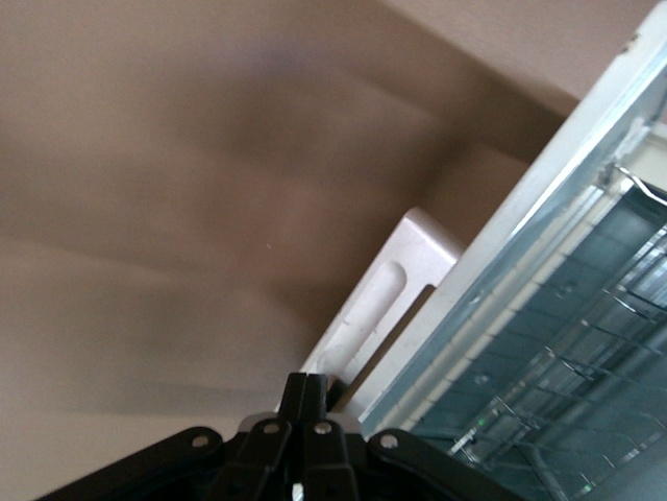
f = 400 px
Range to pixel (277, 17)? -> 17.3 centimeters
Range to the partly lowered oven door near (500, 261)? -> 13.1 centimeters
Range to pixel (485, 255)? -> 13.0 centimeters
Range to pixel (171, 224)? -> 21.3 centimeters
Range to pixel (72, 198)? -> 19.2 centimeters
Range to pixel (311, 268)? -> 25.5 centimeters
